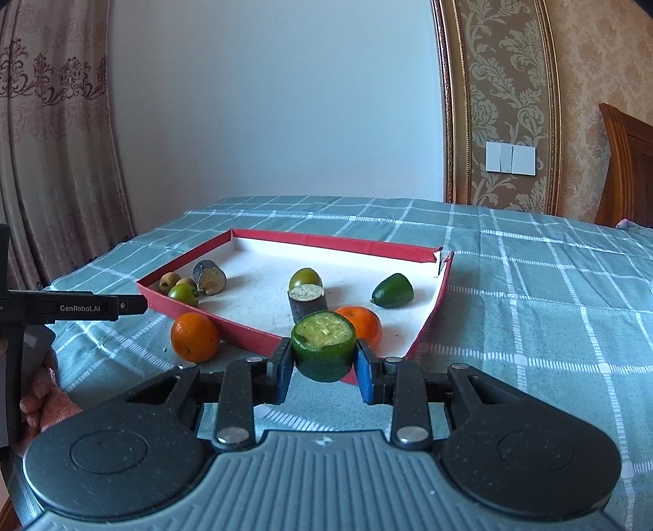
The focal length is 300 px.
Depth of the red box at pixel (x=335, y=241) from the viewer, in centimeters? Tell me briefly.
Answer:
About 38.7 centimeters.
How far is the red box at pixel (x=335, y=241) located from the surface at (x=137, y=234), in centimeters? Tell me briefly.
Answer:
They're about 112.0 centimeters apart.
need distance the surface at (x=497, y=390) to the surface at (x=539, y=105)
Answer in centimeters. Tell me briefly.
Answer:
Somewhere around 98.4 centimeters.
Distance of the surface at (x=539, y=105) from the lens, in centimeters? Tell me briefly.
Answer:
64.0 centimeters.
Not the pixel distance, the real one: how far is the surface at (x=360, y=86) from the surface at (x=215, y=256), in centimeters? Tell me briefly.
Answer:
It's about 68.4 centimeters.
